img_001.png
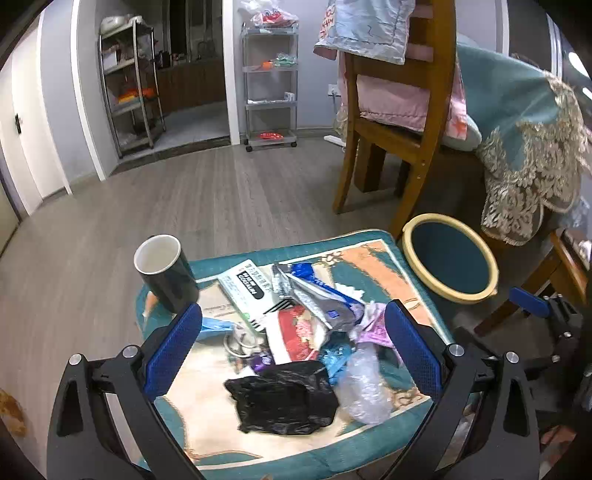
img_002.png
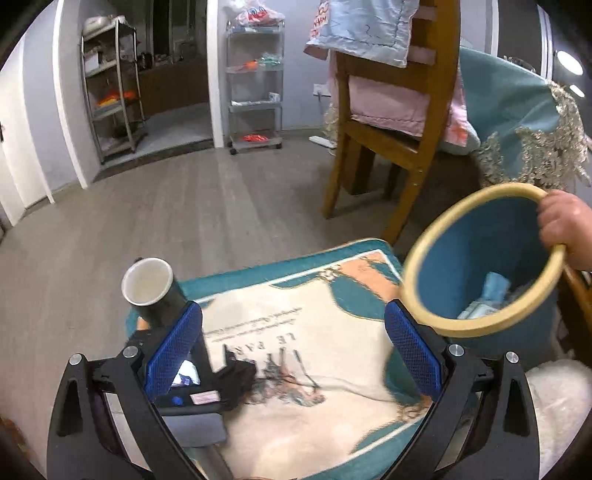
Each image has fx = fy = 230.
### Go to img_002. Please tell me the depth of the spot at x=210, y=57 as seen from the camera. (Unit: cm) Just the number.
97.7

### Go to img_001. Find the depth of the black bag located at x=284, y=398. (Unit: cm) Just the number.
20.3

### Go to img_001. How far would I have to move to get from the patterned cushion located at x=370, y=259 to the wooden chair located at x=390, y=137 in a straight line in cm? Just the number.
35.1

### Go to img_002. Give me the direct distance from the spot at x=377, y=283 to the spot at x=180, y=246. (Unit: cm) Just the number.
68.3

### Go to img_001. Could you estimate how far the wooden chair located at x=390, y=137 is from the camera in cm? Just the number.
53.4

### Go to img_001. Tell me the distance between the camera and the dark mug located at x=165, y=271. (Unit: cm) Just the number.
27.6

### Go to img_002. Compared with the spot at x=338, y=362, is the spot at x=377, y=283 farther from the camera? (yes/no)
Yes.

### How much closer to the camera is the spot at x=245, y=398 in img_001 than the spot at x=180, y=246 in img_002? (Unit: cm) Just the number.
56.6

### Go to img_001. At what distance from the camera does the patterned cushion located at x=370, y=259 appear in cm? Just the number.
43.7

